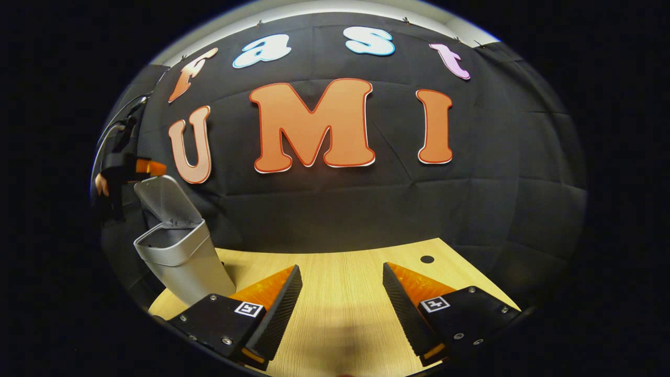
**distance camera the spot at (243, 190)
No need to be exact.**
The spot at (243, 190) sits about 711mm away.

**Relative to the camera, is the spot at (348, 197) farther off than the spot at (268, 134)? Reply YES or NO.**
YES.

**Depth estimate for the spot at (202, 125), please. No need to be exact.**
It's 579mm away.

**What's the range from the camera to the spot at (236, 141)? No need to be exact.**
Close to 632mm.

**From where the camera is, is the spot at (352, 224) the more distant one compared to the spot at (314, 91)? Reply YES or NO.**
YES.

